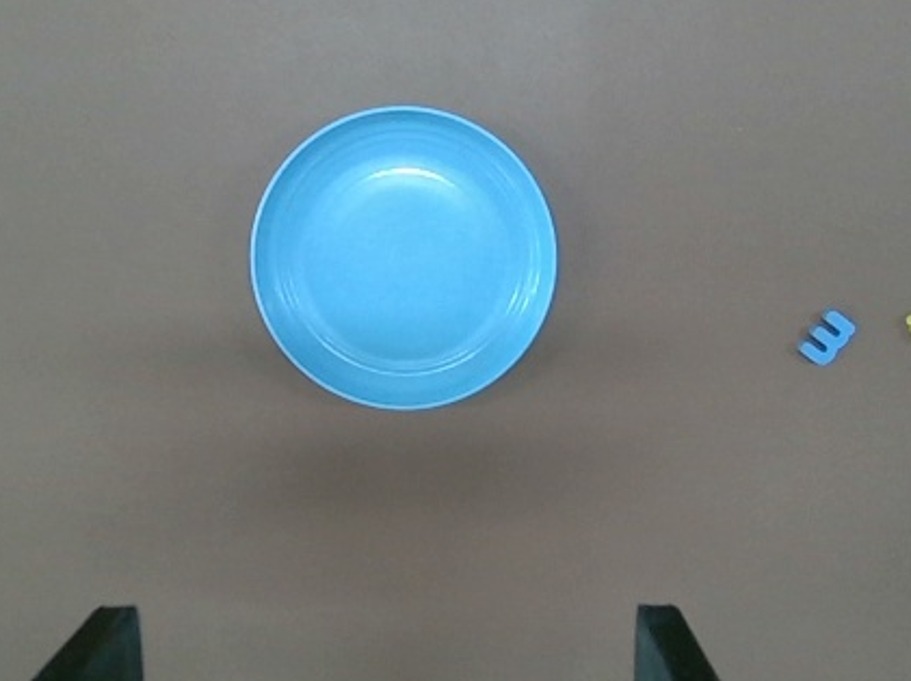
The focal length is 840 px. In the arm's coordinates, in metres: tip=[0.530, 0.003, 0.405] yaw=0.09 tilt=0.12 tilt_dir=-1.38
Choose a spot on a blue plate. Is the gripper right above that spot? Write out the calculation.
Blue plate: pixel (405, 243)
Spot straight below the gripper: (420, 273)
Error right in the image ≈ -0.009 m
Error up in the image ≈ 0.021 m
Image right, in the arm's axes = (cos(yaw), sin(yaw)) = (cos(0.09), sin(0.09)) = (0.996, 0.090)
Image up, in the arm's axes = (-sin(yaw), cos(yaw)) = (-0.090, 0.996)
Move = error right × image right + error up × image up = -0.009 × (0.996, 0.090) + 0.021 × (-0.090, 0.996) = (-0.011, 0.020) m
Goal = tip + move = (0.530, 0.003) + (-0.011, 0.020) = (0.519, 0.023) m
Distance to move = √((-0.011)² + 0.020²) = 0.023 m
Lined up (within 0.02 m)? 0.023 ≥ 0.02, so no
